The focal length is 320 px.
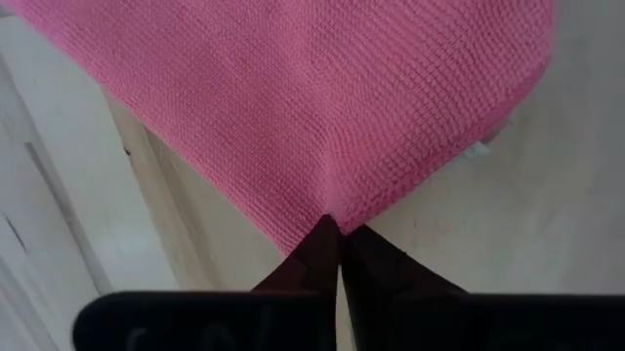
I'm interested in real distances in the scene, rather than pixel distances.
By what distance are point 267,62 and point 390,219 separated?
0.265 ft

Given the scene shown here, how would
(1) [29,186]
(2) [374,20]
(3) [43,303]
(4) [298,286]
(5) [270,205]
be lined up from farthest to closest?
(3) [43,303], (1) [29,186], (5) [270,205], (2) [374,20], (4) [298,286]

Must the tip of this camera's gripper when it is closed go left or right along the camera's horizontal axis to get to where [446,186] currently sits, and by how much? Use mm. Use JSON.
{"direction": "right", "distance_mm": 42}

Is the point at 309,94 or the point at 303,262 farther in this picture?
the point at 309,94

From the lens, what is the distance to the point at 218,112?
0.404 feet

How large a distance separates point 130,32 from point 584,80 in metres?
0.162

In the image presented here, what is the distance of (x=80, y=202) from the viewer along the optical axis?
0.160 meters

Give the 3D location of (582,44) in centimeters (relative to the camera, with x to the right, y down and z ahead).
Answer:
(8.6, -4.3, 10.0)

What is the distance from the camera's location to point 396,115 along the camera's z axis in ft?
0.344

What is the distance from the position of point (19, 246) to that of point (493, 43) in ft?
0.832

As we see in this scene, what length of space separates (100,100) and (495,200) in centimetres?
17.0

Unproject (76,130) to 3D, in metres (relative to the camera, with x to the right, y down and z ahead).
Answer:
(-0.109, -0.022, 0.143)

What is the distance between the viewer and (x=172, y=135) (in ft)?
0.416

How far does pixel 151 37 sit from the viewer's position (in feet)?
0.389

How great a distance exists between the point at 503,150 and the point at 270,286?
10.2 cm

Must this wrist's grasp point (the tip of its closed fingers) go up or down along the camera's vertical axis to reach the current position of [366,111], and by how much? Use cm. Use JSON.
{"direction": "up", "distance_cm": 4.2}

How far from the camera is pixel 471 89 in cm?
10.0

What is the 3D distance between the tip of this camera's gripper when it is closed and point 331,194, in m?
0.014

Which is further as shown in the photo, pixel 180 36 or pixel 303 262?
pixel 180 36

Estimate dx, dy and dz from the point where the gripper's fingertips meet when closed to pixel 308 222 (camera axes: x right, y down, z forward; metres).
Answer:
(-0.013, -0.002, 0.010)

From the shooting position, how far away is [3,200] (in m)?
0.168

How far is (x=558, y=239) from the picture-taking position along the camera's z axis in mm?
127

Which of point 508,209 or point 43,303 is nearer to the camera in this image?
point 508,209

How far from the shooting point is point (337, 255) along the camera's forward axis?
7.8cm

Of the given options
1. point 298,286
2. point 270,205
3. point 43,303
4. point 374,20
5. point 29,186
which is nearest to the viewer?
point 298,286

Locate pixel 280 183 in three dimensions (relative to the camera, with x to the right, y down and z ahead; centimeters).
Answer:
(-1.3, 0.2, 12.2)

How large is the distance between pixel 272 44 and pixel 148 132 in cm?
6.9
